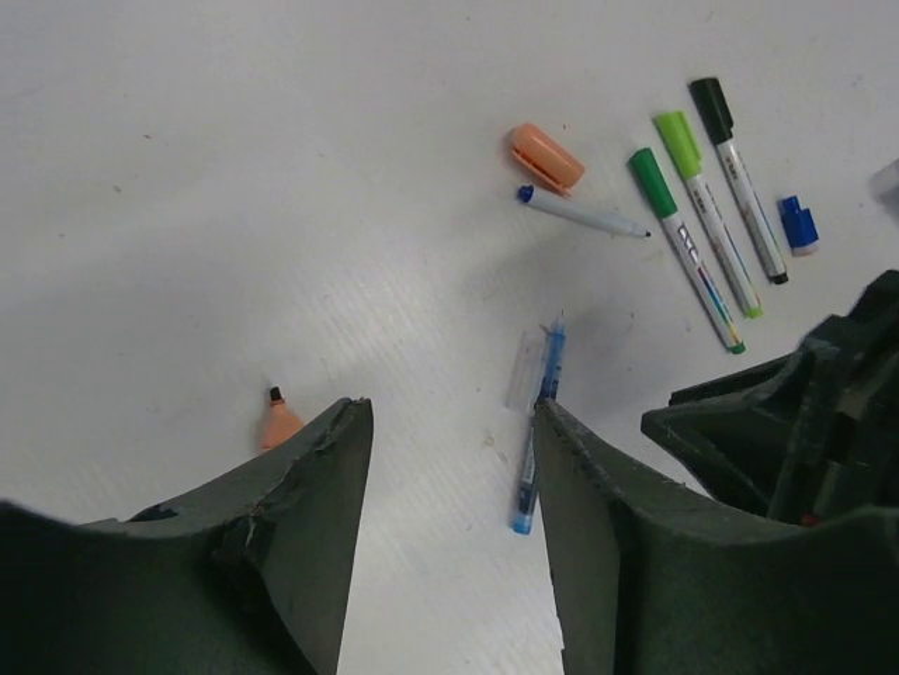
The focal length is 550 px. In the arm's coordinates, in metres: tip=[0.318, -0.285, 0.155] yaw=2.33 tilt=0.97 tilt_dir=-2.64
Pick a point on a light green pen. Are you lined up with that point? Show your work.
Light green pen: pixel (672, 125)
Going straight down, the gripper lands at: (360, 391)
Offset right in the picture ≈ 0.180 m
Offset up in the picture ≈ 0.156 m
Picture right, in the arm's axes = (cos(yaw), sin(yaw)) = (cos(2.33), sin(2.33)) = (-0.688, 0.725)
Picture up, in the arm's axes = (-sin(yaw), cos(yaw)) = (-0.725, -0.688)
Move = offset right × picture right + offset up × picture up = 0.180 × (-0.688, 0.725) + 0.156 × (-0.725, -0.688) = (-0.237, 0.023) m
Target = tip + move = (0.318, -0.285) + (-0.237, 0.023) = (0.081, -0.262) m
Distance to move = √((-0.237)² + 0.023²) = 0.238 m
Lined up (within 0.02 m)? 0.238 ≥ 0.02, so no
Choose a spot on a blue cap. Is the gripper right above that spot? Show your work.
Blue cap: pixel (797, 218)
Going straight down, the gripper lands at: (360, 391)
Offset right in the picture ≈ 0.281 m
Offset up in the picture ≈ 0.111 m
Picture right, in the arm's axes = (cos(yaw), sin(yaw)) = (cos(2.33), sin(2.33)) = (-0.688, 0.725)
Picture up, in the arm's axes = (-sin(yaw), cos(yaw)) = (-0.725, -0.688)
Move = offset right × picture right + offset up × picture up = 0.281 × (-0.688, 0.725) + 0.111 × (-0.725, -0.688) = (-0.274, 0.127) m
Target = tip + move = (0.318, -0.285) + (-0.274, 0.127) = (0.044, -0.158) m
Distance to move = √((-0.274)² + 0.127²) = 0.302 m
Lined up (within 0.02 m)? 0.302 ≥ 0.02, so no
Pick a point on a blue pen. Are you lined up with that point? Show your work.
Blue pen: pixel (526, 502)
Going straight down, the gripper lands at: (360, 391)
Offset right in the picture ≈ 0.091 m
Offset up in the picture ≈ -0.061 m
Picture right, in the arm's axes = (cos(yaw), sin(yaw)) = (cos(2.33), sin(2.33)) = (-0.688, 0.725)
Picture up, in the arm's axes = (-sin(yaw), cos(yaw)) = (-0.725, -0.688)
Move = offset right × picture right + offset up × picture up = 0.091 × (-0.688, 0.725) + (-0.061) × (-0.725, -0.688) = (-0.018, 0.108) m
Target = tip + move = (0.318, -0.285) + (-0.018, 0.108) = (0.300, -0.177) m
Distance to move = √((-0.018)² + 0.108²) = 0.109 m
Lined up (within 0.02 m)? 0.109 ≥ 0.02, so no
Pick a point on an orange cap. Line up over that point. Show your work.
Orange cap: pixel (556, 168)
Going straight down, the gripper lands at: (360, 391)
Offset right in the picture ≈ 0.097 m
Offset up in the picture ≈ 0.117 m
Picture right, in the arm's axes = (cos(yaw), sin(yaw)) = (cos(2.33), sin(2.33)) = (-0.688, 0.725)
Picture up, in the arm's axes = (-sin(yaw), cos(yaw)) = (-0.725, -0.688)
Move = offset right × picture right + offset up × picture up = 0.097 × (-0.688, 0.725) + 0.117 × (-0.725, -0.688) = (-0.152, -0.010) m
Target = tip + move = (0.318, -0.285) + (-0.152, -0.010) = (0.166, -0.295) m
Distance to move = √((-0.152)² + (-0.010)²) = 0.152 m
Lined up to begin with (within 0.02 m)? 0.152 ≥ 0.02, so no
